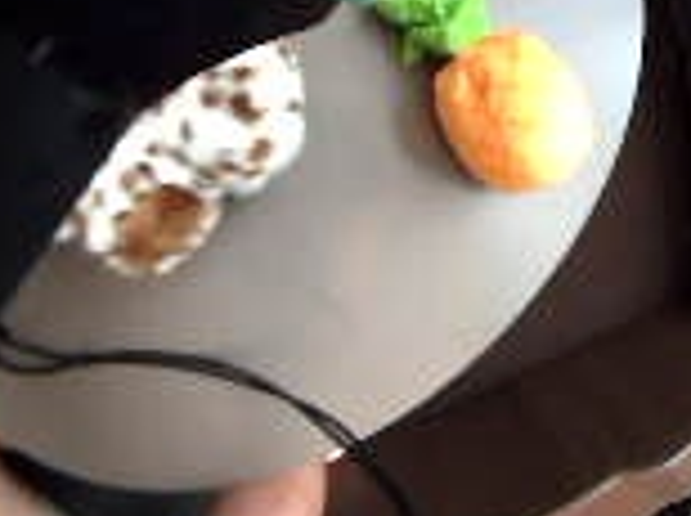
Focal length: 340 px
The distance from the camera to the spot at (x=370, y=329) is 28.4cm.
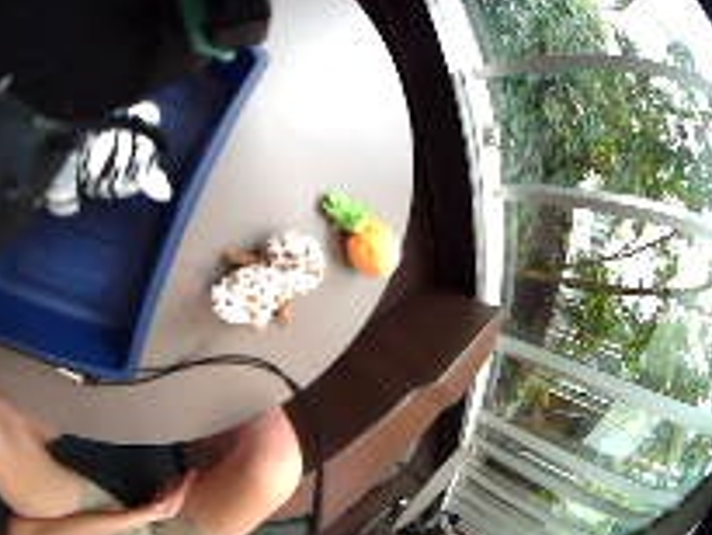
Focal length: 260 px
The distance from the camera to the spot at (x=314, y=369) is 49.9cm.
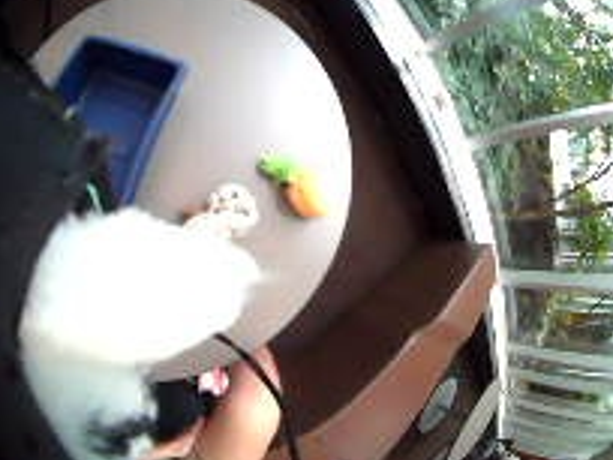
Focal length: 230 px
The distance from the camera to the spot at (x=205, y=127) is 41.0cm.
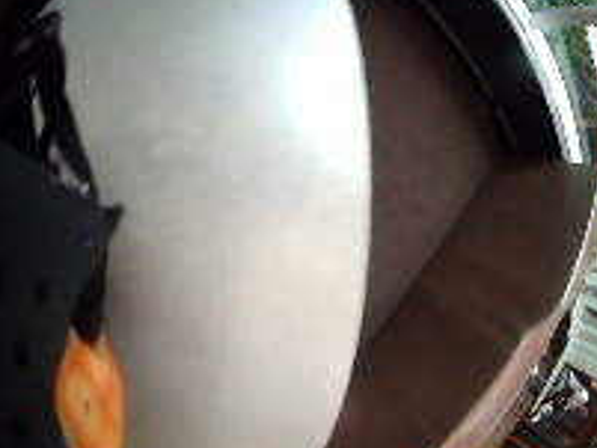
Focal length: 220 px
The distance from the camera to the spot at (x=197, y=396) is 9.8cm.
